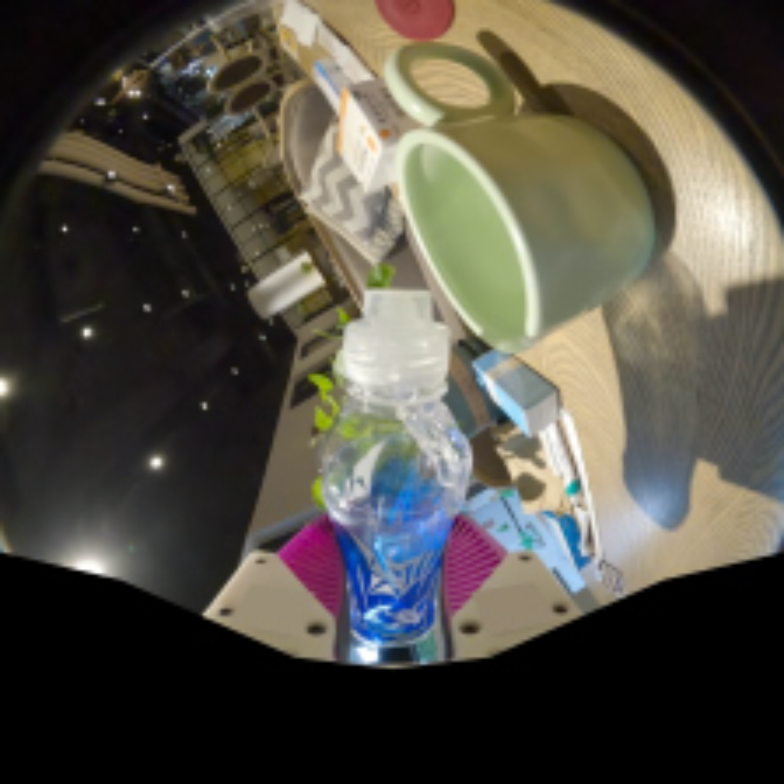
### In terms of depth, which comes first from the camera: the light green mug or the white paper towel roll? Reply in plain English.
Out of the light green mug and the white paper towel roll, closest to the camera is the light green mug.

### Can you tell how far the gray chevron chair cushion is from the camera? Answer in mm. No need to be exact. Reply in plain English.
The gray chevron chair cushion appears at a camera distance of 1011 mm.

